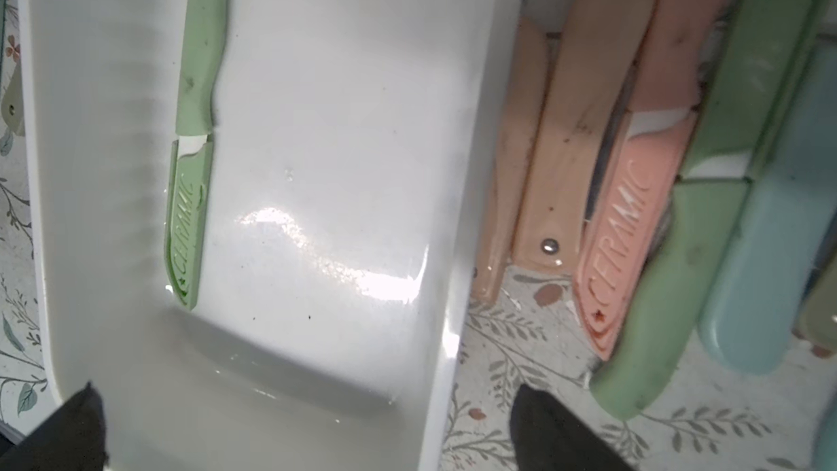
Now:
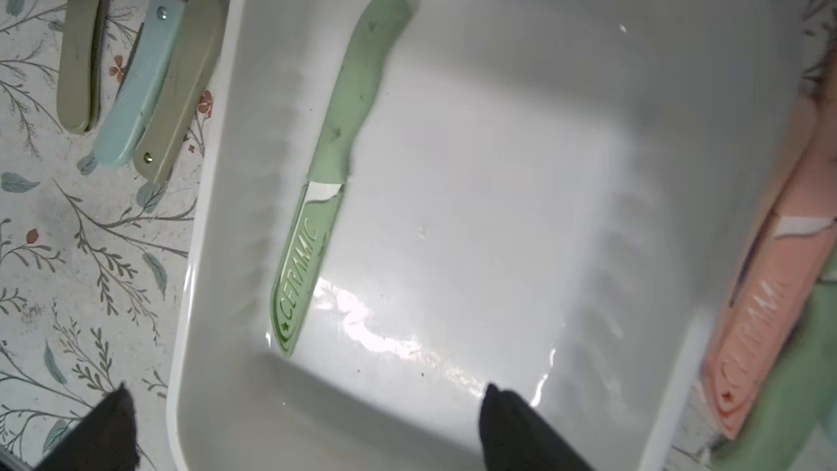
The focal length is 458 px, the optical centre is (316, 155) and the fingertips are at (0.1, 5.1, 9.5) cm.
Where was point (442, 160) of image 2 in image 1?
[296, 96]
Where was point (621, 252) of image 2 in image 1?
[463, 169]
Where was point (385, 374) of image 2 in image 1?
[277, 319]
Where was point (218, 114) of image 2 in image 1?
[27, 77]
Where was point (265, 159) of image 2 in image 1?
[128, 118]
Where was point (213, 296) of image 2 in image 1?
[87, 265]
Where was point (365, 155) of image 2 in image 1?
[227, 102]
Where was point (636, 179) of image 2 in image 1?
[470, 89]
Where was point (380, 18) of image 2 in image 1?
out of view
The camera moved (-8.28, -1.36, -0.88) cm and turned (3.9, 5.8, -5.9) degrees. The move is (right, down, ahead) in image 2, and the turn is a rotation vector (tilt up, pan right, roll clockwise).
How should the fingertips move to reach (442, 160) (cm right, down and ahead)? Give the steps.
Same point in image 1: (296, 96)
Lens distortion: small
With the camera's turn undone = (296, 96) rotated by (-3.9, -5.8, 5.9) degrees = (254, 123)
Parallax in x = 254 − 442 = -188 px
Pixels from centre = 254 − 316 = -62 px
Depth = (focal length × move right − pixels from centre × move ahead) ÷ parallax = (458 × (-8.28) − (-62) × (-0.88)) ÷ (-188) = (-3792.24 − 54.56) ÷ (-188) = -3846.8 ÷ (-188) = 20.5 cm
Right of the camera = (x − centre x) × depth ÷ focal length = (442 − 316) × 20.5 ÷ 458 = 5.6 cm
Down from the camera = (y − centre y) × depth ÷ focal length = (160 − 155) × 20.5 ÷ 458 = 0.2 cm
From the fingertips = (right, down, depth) − fingertips = (5.6, 0.2, 20.5) − (0.1, 5.1, 9.5) = (5.5, -4.9, 11.0) cm
Would the fingertips close on that exact spot? no
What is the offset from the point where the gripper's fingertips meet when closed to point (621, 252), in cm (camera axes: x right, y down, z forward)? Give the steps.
Same point in image 1: (463, 169)
Lens distortion: small
With the camera's turn undone = (463, 169) rotated by (-3.9, -5.8, 5.9) degrees = (410, 212)
Parallax in x = 410 − 621 = -211 px
Pixels from centre = 410 − 316 = 94 px
Depth = (focal length × move right − pixels from centre × move ahead) ÷ parallax = (458 × (-8.28) − 94 × (-0.88)) ÷ (-211) = (-3792.24 − (-82.72)) ÷ (-211) = -3709.52 ÷ (-211) = 17.6 cm
Right of the camera ≈ 11.8 cm
Down from the camera ≈ 3.5 cm
From the fingertips = (right, down, depth) − fingertips = (11.8, 3.5, 17.6) − (0.1, 5.1, 9.5) = (11.7, -1.6, 8.1) cm
Would the fingertips close on that exact spot? no
